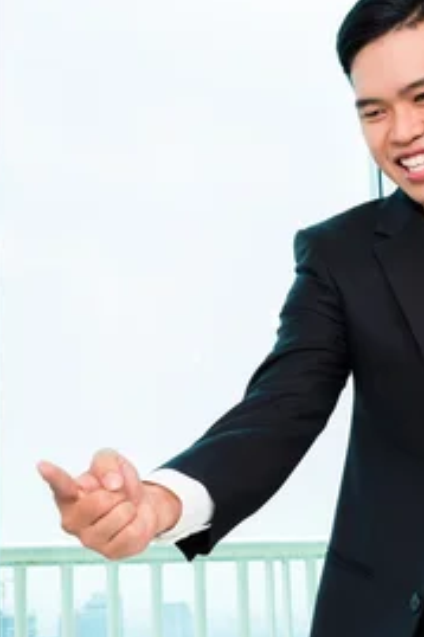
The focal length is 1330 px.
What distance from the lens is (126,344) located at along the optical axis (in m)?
3.10

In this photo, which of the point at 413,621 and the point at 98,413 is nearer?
the point at 413,621

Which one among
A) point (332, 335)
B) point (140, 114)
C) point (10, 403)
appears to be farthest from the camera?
point (140, 114)

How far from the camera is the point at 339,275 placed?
193cm

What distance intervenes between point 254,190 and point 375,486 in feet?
4.68

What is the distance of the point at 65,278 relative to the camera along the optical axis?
2.94 meters

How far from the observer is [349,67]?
1.93 m

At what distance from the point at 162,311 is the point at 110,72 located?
557 millimetres

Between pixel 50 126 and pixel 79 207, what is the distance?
194 mm

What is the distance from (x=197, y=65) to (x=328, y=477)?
997 millimetres

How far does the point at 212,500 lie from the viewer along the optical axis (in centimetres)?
162

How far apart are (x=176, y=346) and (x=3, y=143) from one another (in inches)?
25.7

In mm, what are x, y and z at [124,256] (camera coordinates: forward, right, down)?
(3104, -203, -142)

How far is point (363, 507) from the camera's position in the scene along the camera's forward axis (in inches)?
70.6

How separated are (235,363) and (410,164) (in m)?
1.30

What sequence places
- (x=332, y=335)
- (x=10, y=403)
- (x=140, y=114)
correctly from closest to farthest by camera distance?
(x=332, y=335)
(x=10, y=403)
(x=140, y=114)

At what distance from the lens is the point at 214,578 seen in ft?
14.8

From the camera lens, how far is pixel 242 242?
3146 millimetres

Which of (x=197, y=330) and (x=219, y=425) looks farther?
(x=197, y=330)

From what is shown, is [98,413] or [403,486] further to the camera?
[98,413]

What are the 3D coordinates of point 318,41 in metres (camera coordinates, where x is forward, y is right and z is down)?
(3.00, 0.24, -0.62)

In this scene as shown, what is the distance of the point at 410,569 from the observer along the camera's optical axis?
5.51 ft

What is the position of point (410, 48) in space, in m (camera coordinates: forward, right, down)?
(1.86, 0.28, -0.38)
